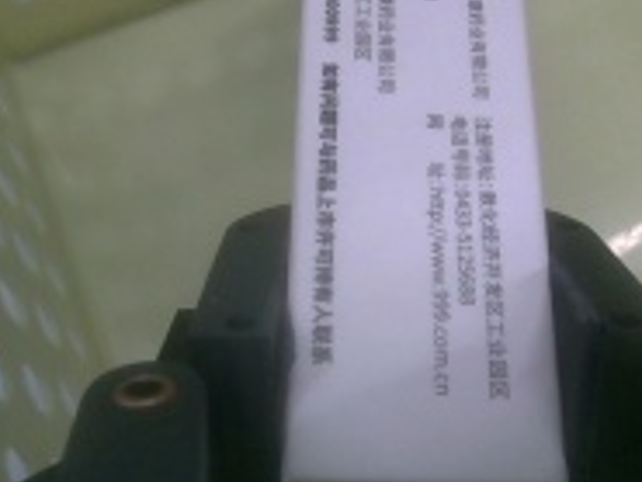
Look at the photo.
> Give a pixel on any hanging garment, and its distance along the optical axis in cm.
hanging garment not found
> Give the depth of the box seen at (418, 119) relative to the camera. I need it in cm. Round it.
9 centimeters
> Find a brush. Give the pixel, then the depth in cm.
not visible
